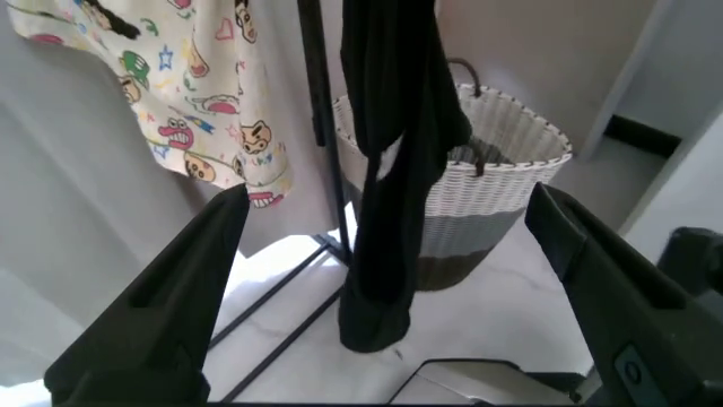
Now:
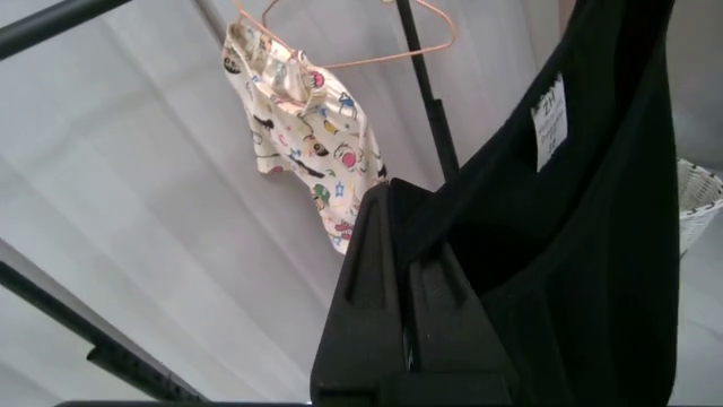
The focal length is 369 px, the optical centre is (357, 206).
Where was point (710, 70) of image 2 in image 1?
[552, 53]
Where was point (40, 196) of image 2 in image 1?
out of view
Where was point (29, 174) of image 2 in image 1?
out of view
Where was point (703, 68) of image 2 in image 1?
[547, 50]
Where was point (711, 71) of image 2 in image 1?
[552, 55]
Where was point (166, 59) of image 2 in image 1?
out of view
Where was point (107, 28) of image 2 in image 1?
out of view
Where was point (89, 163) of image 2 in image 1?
out of view
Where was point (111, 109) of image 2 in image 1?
out of view
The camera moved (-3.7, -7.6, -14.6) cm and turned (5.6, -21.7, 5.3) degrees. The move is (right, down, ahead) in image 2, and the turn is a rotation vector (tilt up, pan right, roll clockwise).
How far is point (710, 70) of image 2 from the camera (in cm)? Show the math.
In image 1: (552, 53)
Lens distortion: small
Without the rotation = (552, 53) rotated by (-5.6, 21.7, -5.3) degrees = (751, 21)
Parallax in y = 21 - 70 = -49 px
Pixels from centre = 21 - 206 = -185 px
Depth = (focal length × move down - pixels from centre × move ahead) / parallax = (369 × (-7.6) - (-185) × (-14.6)) / (-49) = (-2804.4 - 2701) / (-49) = -5505.4 / (-49) = 112.4 cm
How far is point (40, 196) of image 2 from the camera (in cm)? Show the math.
In image 1: out of view, so can't triangulate
Depth ≈ 62.4 cm
